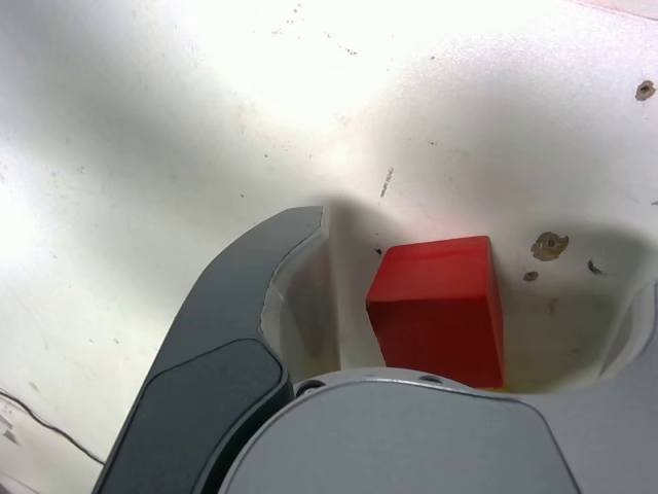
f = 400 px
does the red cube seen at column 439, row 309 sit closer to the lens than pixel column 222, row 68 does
Yes

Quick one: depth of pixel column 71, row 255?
About 25.5 centimeters

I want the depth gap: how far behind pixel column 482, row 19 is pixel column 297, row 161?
About 4.6 centimeters

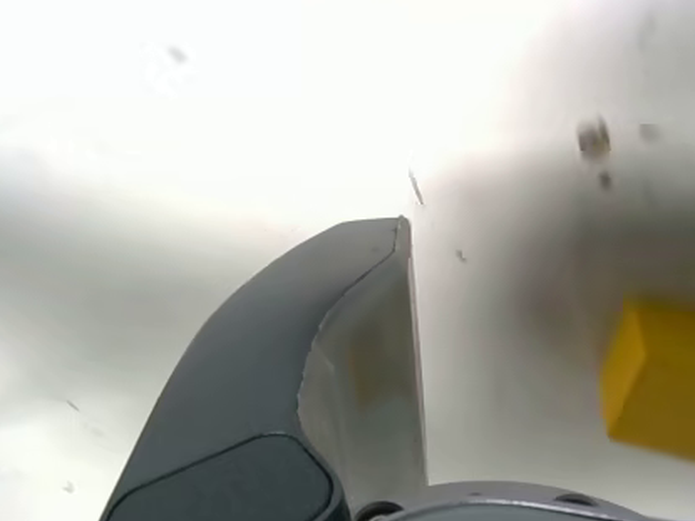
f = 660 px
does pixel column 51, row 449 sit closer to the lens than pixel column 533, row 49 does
No

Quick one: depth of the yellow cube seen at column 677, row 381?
About 21.1 centimeters

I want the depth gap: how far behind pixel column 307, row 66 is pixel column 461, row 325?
About 3.9 centimeters

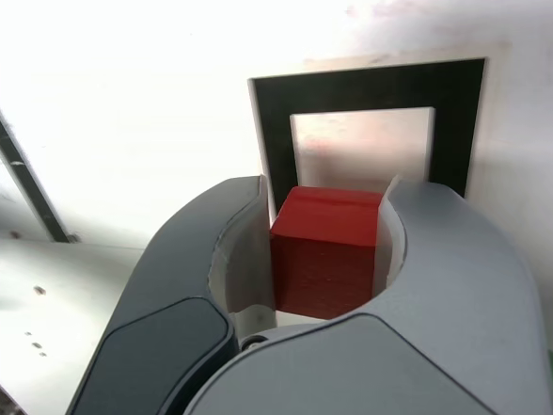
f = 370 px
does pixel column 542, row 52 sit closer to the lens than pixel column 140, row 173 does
Yes

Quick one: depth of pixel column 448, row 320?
About 6.3 centimeters

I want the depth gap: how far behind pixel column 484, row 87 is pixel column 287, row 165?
About 4.4 centimeters

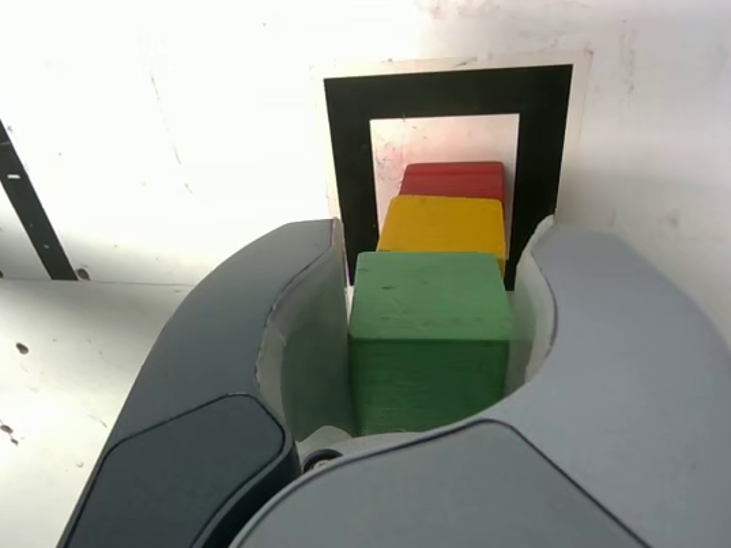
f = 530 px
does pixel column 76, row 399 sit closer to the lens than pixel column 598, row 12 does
No

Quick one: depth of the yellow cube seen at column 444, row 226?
About 18.2 centimeters

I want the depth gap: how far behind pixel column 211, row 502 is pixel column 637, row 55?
About 13.5 centimeters

